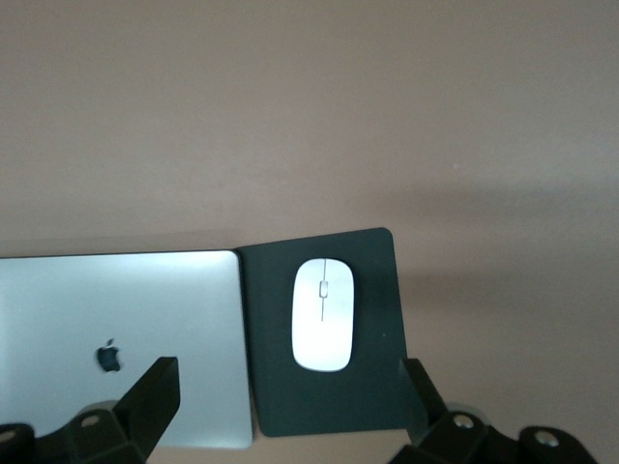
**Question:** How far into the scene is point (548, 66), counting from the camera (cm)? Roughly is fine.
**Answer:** roughly 33cm

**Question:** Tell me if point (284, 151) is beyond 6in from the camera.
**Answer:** yes

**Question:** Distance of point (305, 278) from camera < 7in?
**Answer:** no

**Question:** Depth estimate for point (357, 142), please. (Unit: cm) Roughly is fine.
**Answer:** roughly 35cm

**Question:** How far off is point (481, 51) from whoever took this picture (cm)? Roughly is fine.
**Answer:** roughly 33cm

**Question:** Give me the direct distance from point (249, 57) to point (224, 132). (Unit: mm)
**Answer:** roughly 75mm

